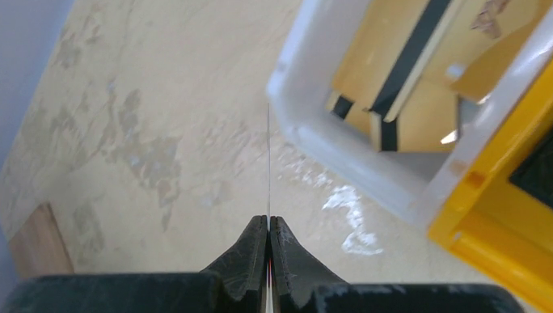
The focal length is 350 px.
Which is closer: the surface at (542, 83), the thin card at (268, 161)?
The surface at (542, 83).
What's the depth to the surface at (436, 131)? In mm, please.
223 mm.
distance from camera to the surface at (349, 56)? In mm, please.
248 mm.
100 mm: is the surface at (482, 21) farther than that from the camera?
Yes.
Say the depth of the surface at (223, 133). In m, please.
0.352 m.
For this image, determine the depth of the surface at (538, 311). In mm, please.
217 mm.
